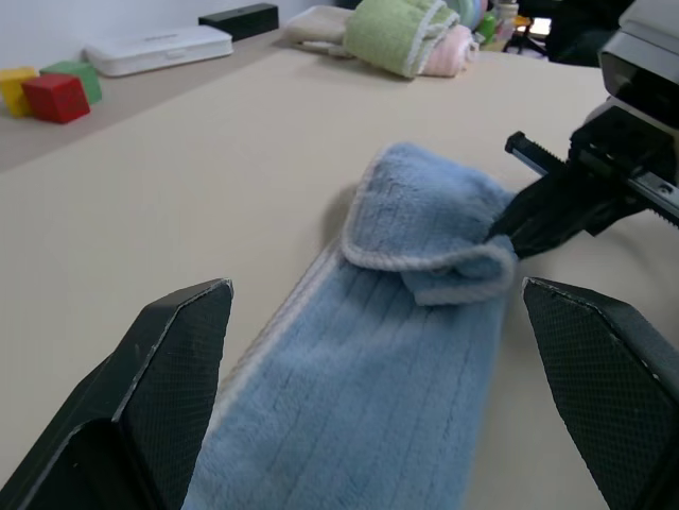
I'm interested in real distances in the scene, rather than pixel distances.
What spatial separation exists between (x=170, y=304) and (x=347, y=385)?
132 millimetres

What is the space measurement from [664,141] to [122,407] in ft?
0.835

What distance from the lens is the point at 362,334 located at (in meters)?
0.216

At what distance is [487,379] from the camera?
20.8 centimetres

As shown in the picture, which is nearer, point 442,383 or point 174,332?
point 174,332

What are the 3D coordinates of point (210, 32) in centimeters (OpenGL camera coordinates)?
(-20.1, 35.3, -65.2)

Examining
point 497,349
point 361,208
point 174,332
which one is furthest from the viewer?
point 361,208

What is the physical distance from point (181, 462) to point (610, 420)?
73mm

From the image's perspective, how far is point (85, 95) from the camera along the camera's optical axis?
0.456 metres

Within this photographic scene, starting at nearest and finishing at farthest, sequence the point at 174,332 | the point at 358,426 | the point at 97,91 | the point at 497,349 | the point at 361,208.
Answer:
the point at 174,332, the point at 358,426, the point at 497,349, the point at 361,208, the point at 97,91

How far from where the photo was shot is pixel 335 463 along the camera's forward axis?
0.545ft

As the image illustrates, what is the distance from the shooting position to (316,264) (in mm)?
268

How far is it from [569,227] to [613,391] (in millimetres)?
182

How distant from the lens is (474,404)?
0.196 m

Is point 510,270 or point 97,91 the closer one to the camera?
point 510,270

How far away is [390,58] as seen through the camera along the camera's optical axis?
0.571 meters

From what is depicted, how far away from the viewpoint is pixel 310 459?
0.167 metres

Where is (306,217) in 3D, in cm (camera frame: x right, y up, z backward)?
(-2.4, 2.9, -31.1)

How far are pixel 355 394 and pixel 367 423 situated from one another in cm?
1.4

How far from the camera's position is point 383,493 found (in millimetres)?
159

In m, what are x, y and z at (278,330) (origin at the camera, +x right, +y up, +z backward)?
(-0.032, -0.040, -0.223)

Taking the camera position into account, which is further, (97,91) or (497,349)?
(97,91)

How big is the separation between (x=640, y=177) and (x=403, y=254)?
0.418 ft
